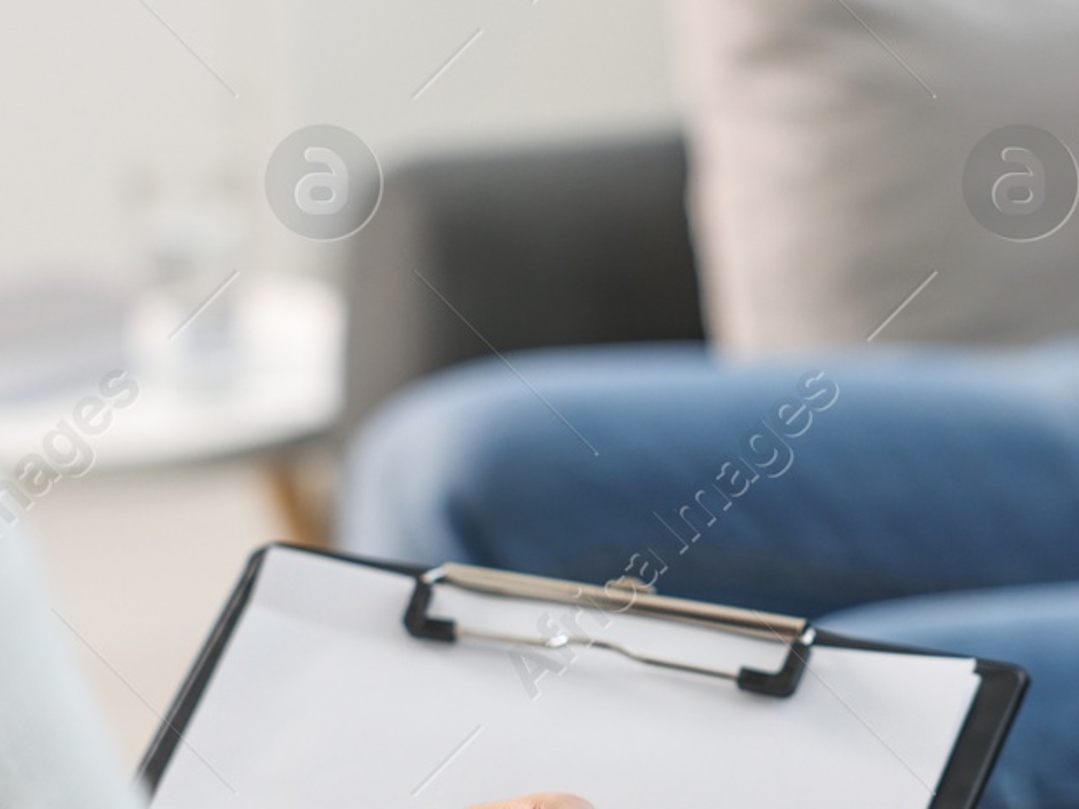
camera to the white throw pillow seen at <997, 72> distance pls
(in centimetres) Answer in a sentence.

From where the picture was taken, the white throw pillow seen at <997, 72> is about 208.3 centimetres away.

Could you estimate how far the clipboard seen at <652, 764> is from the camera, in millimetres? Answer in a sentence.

The distance between the lens and the clipboard seen at <652, 764> is 1119 millimetres.

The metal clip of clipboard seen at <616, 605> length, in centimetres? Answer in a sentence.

The object referred to as the metal clip of clipboard seen at <616, 605> is roughly 12.3 centimetres long.

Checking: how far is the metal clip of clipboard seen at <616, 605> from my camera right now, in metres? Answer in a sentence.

Measured from the camera, the metal clip of clipboard seen at <616, 605> is 1.139 metres away.

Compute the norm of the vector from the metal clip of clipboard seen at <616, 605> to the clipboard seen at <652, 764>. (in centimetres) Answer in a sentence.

Measured in 3D, the distance from the metal clip of clipboard seen at <616, 605> to the clipboard seen at <652, 764> is 5.2 centimetres.

